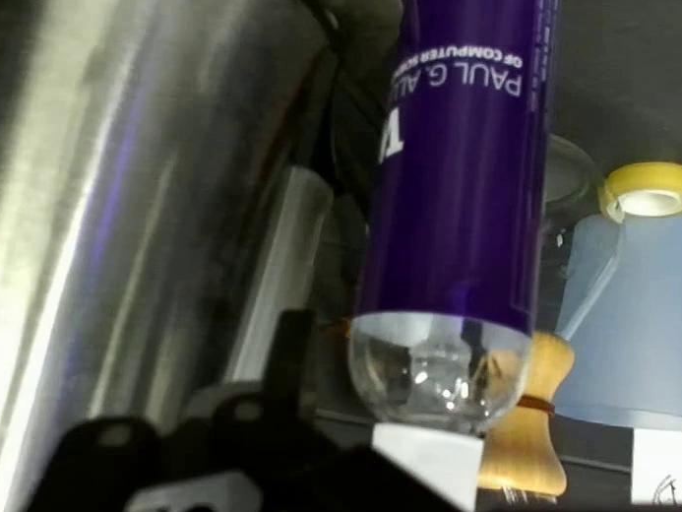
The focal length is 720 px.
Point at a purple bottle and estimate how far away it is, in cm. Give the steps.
Position in the image: (460, 130)
Edge pixels: (379, 160), (542, 186)
Size in the image = √((542 - 379)² + (186 - 160)²) = 165 px
True size ≈ 4.4 cm
Distance = focal length · true size / size in the image = 720 · 4.4 / 165 = 19.2 cm
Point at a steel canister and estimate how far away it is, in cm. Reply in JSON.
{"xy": [46, 227], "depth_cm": 20.3}
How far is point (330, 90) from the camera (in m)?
0.255
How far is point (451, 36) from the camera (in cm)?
19.1
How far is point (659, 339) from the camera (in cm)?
37.1
